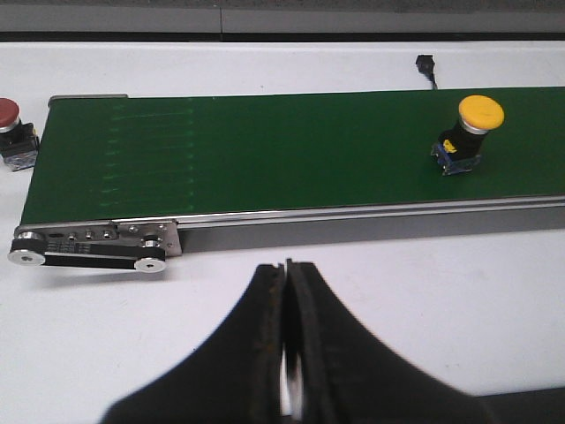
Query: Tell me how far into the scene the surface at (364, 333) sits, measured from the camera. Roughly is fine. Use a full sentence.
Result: In this image, the depth of the surface at (364, 333) is roughly 8 cm.
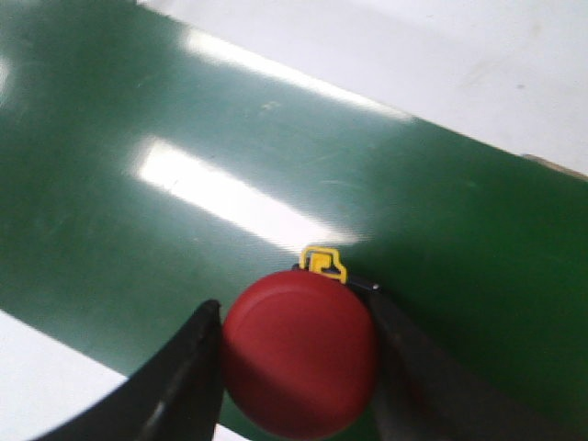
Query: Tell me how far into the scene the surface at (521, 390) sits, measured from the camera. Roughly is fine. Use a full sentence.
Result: In this image, the depth of the surface at (521, 390) is roughly 17 cm.
